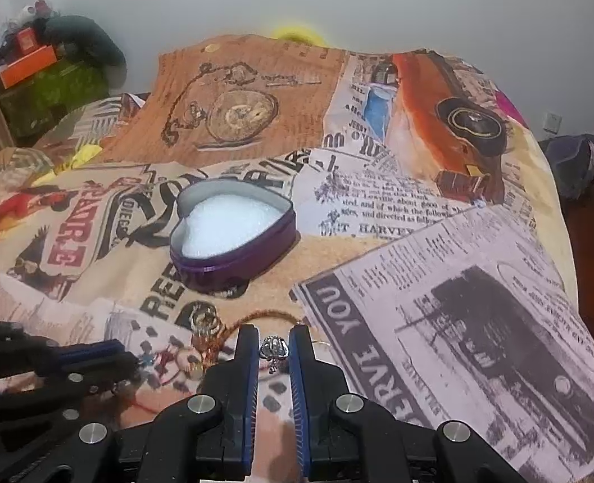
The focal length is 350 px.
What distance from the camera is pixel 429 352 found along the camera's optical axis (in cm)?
19.8

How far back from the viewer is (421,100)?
0.613 meters

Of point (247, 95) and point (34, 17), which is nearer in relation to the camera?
point (247, 95)

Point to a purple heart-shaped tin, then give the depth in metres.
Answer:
[231, 240], 0.256 metres

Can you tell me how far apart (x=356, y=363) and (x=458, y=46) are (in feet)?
4.666

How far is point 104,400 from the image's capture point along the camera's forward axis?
168mm

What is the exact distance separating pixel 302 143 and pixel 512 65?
1.242 meters

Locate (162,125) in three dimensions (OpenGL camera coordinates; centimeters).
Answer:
(-24.4, 21.6, -58.3)

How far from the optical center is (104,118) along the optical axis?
94.9cm

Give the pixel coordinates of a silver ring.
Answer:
[273,347]

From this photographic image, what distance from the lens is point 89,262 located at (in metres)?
0.289

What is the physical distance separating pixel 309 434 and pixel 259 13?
5.034 feet

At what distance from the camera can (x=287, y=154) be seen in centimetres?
46.6

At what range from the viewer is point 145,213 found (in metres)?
0.344

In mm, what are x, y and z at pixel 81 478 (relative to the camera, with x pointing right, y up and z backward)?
(-38, -43, -43)

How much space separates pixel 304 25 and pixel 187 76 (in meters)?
0.872

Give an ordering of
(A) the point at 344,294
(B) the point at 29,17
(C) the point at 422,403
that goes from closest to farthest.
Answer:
(C) the point at 422,403, (A) the point at 344,294, (B) the point at 29,17

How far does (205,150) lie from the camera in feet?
1.770

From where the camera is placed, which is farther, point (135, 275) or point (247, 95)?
point (247, 95)
